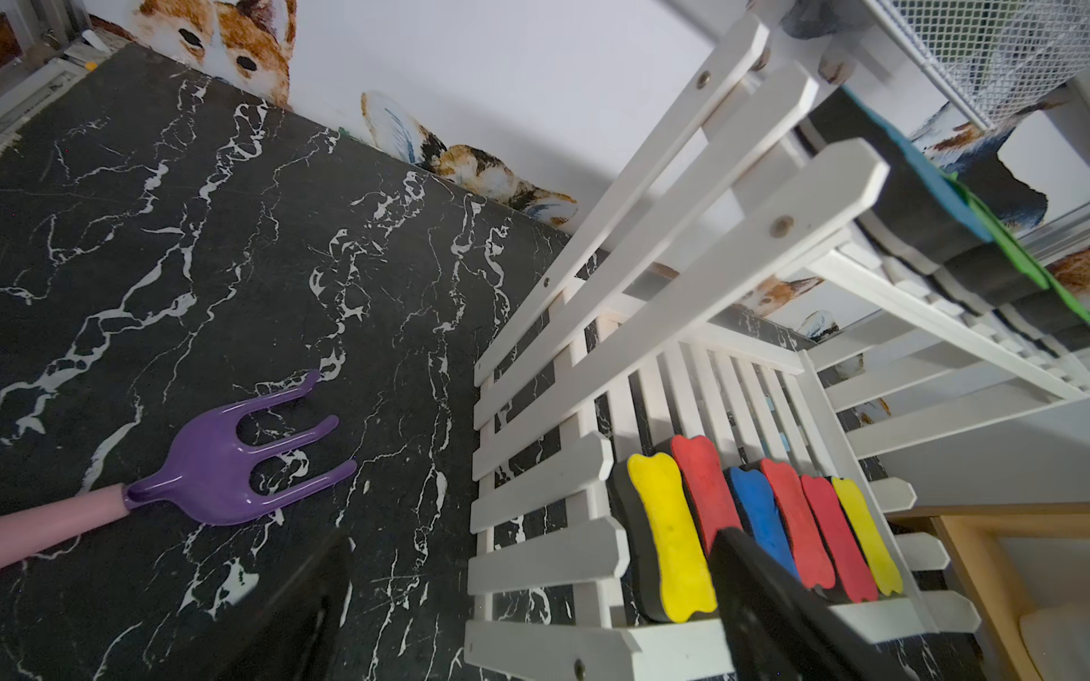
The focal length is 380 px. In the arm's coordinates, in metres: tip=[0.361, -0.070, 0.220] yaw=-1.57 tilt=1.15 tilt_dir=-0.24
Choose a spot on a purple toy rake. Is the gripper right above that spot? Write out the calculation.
Purple toy rake: pixel (202, 478)
Going straight down, the gripper lands at: (378, 595)
Offset right in the picture ≈ -0.113 m
Offset up in the picture ≈ 0.051 m
Picture right, in the arm's axes = (cos(yaw), sin(yaw)) = (cos(-1.57), sin(-1.57)) = (0.001, -1.000)
Picture up, in the arm's axes = (-sin(yaw), cos(yaw)) = (1.000, 0.001)
Move = offset right * picture right + offset up * picture up = -0.113 * (0.001, -1.000) + 0.051 * (1.000, 0.001) = (0.051, 0.113) m
Goal = tip + move = (0.361, -0.070) + (0.051, 0.113) = (0.412, 0.043) m
Length of the move = sqrt(0.051^2 + 0.113^2) = 0.124 m
Lined up (within 0.02 m)? 0.124 >= 0.02, so no
